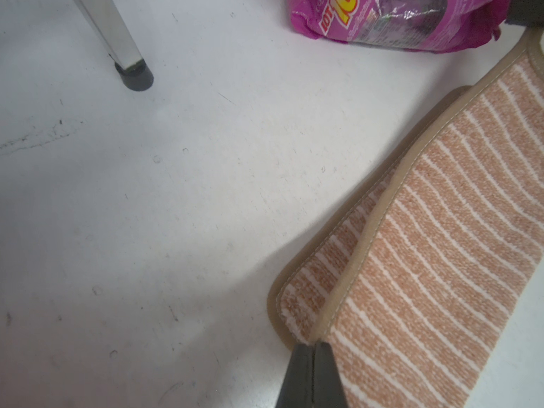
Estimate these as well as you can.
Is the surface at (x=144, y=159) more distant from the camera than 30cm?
No
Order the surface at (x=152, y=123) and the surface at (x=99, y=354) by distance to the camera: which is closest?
The surface at (x=99, y=354)
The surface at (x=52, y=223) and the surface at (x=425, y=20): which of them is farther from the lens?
The surface at (x=425, y=20)
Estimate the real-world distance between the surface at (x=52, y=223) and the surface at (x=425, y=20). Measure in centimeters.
25.7cm
